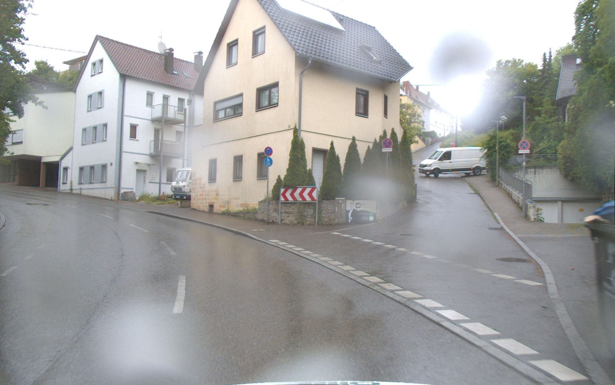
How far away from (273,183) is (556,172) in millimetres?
22797

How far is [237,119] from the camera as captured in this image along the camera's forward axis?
2715 cm

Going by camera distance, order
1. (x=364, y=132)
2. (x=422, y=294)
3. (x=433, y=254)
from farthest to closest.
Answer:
(x=364, y=132)
(x=433, y=254)
(x=422, y=294)

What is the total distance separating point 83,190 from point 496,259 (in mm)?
36919

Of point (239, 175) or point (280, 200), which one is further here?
point (239, 175)

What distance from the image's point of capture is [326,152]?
24.9m

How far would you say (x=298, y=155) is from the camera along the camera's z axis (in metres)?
21.6

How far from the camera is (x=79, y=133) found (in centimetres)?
4209

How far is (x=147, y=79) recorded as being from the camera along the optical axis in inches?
1544

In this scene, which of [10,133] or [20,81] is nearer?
[10,133]

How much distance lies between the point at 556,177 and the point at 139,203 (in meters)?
29.1

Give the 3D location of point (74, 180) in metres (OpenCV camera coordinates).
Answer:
(-19.49, -0.68, 42.28)

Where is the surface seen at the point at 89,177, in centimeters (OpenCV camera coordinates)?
(-1739, -90, 4038)

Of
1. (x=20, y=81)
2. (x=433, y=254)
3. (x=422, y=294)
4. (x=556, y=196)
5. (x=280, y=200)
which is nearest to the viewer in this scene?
(x=422, y=294)

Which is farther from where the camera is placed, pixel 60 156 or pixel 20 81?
pixel 60 156

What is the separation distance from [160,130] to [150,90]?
2980 millimetres

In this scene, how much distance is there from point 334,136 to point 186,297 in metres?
18.0

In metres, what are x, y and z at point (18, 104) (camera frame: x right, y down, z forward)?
(-10.19, -2.81, 17.91)

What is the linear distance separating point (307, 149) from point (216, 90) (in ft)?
26.5

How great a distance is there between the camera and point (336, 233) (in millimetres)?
17204

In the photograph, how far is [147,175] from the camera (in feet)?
129

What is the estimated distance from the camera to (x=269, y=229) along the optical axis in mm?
18446

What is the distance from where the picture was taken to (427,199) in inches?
1053
